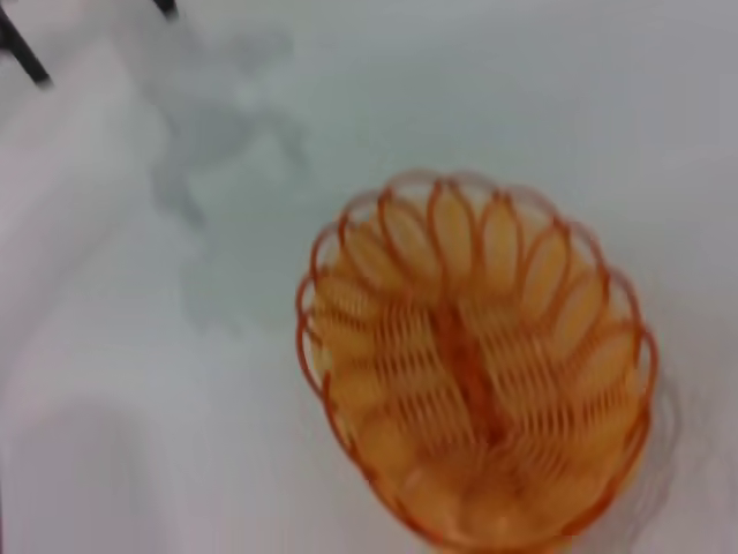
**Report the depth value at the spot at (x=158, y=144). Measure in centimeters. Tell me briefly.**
48.8 cm.

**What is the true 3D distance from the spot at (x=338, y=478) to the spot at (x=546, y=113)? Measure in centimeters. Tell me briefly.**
26.1 cm or so.

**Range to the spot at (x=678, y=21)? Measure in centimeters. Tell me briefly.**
About 47.0 cm.

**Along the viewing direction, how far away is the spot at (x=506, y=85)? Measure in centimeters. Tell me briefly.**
I'd estimate 46.1 cm.

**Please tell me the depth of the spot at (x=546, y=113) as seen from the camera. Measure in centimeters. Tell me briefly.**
Depth: 44.1 cm.

